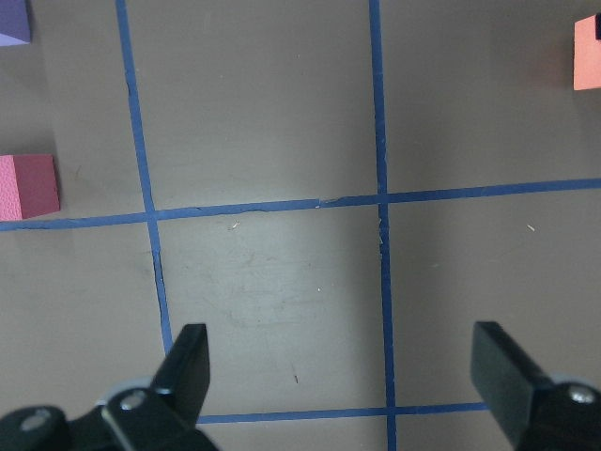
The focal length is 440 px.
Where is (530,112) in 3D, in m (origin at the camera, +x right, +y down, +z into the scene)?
(0.213, -0.108, 0.423)

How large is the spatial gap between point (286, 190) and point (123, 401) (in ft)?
1.175

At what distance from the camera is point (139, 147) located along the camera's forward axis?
0.444 metres

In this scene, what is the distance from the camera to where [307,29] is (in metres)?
0.416

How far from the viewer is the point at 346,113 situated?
43.0 cm

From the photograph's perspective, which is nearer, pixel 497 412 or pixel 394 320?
pixel 497 412

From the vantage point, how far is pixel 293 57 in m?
0.422

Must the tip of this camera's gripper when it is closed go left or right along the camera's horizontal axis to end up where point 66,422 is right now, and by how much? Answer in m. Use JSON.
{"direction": "left", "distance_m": 0.065}

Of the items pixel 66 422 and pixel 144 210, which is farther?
pixel 144 210

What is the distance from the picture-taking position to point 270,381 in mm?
488

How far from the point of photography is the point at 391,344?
47.4 cm

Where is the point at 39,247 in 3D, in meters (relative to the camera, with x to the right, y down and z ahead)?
(-0.287, 0.025, 0.469)

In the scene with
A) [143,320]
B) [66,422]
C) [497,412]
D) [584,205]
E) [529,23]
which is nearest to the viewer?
[66,422]

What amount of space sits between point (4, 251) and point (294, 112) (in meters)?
0.345

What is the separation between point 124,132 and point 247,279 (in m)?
0.195

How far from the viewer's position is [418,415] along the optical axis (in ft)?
1.605

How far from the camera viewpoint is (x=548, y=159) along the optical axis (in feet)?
1.412

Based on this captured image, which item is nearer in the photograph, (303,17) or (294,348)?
(303,17)

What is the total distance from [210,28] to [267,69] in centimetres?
6.6

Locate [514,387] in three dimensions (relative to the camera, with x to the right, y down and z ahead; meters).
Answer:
(0.054, 0.043, 0.114)

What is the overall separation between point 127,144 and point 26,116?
0.345 feet

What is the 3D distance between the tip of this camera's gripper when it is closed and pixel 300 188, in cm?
29.7

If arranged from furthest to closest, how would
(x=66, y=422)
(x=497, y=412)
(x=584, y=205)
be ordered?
(x=584, y=205), (x=497, y=412), (x=66, y=422)

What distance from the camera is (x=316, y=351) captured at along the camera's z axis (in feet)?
1.573

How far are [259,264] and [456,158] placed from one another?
227 millimetres

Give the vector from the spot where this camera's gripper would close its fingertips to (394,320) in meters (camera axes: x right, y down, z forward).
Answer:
(0.081, 0.065, 0.310)

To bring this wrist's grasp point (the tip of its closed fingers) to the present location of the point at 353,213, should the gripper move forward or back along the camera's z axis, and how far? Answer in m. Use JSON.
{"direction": "forward", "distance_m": 0.289}
